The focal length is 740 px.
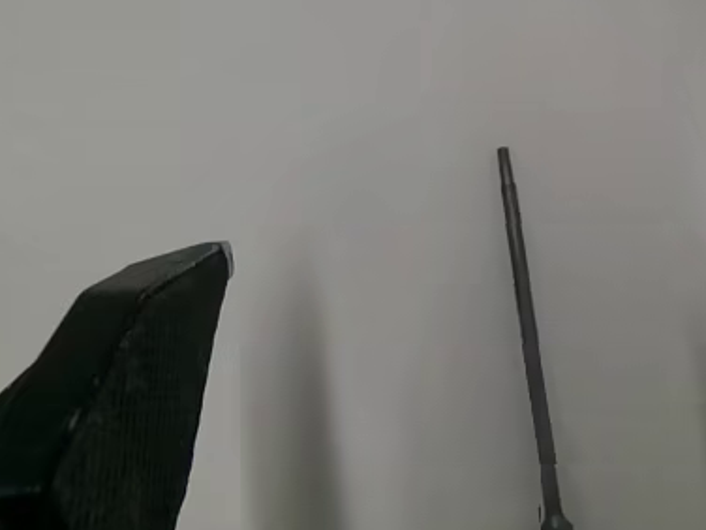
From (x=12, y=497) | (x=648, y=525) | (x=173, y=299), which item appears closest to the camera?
(x=12, y=497)

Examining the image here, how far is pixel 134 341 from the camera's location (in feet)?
0.24

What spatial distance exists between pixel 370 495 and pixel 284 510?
0.02 m

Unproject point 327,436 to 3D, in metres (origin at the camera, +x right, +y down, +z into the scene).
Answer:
(-0.004, 0.031, 0.138)

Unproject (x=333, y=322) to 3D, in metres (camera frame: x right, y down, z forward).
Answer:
(-0.003, 0.010, 0.139)

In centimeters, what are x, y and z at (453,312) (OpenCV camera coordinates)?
(1.9, 0.9, 13.8)

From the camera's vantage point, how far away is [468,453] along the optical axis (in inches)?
5.35

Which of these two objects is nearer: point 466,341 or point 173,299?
point 173,299

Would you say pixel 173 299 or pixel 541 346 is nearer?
pixel 173 299

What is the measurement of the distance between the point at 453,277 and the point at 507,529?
45 mm

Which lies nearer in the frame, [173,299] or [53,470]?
[53,470]

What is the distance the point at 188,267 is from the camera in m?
0.09

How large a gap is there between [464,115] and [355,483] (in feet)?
0.23

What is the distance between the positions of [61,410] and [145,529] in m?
0.02

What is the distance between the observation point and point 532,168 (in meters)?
0.14

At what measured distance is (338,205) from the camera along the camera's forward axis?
14.0 centimetres

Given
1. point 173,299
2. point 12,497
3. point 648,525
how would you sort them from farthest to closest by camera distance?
point 648,525 → point 173,299 → point 12,497

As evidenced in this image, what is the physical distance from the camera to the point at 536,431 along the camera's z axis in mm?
135

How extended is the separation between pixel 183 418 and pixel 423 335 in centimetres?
6.0

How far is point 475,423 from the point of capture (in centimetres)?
13.6

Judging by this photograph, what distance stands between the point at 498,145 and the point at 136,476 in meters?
0.09

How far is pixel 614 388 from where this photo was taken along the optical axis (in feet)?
0.44

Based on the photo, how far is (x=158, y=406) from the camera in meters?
0.08
